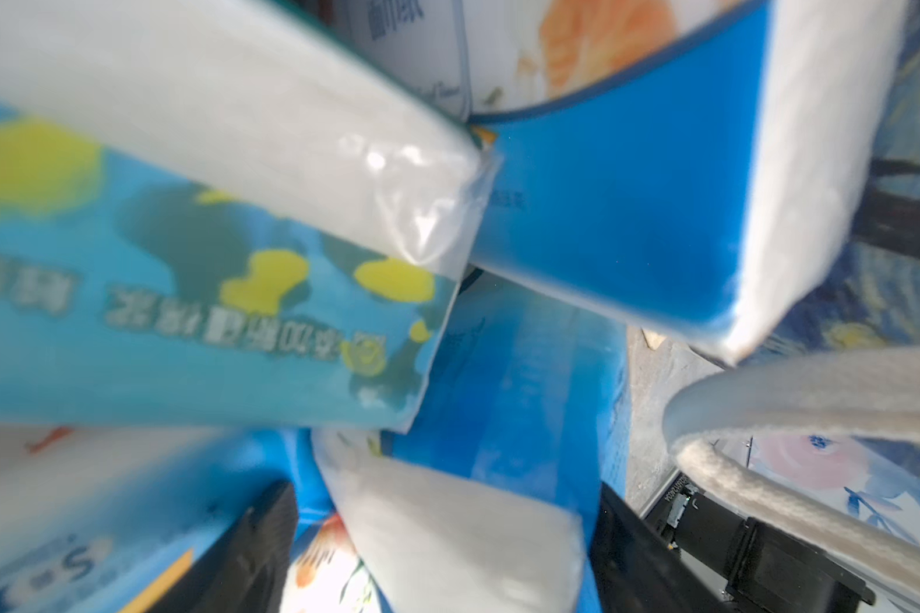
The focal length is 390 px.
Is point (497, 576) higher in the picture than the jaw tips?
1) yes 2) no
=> 2
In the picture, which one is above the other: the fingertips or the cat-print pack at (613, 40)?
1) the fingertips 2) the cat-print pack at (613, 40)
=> 2
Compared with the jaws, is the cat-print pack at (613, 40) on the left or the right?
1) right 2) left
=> 1
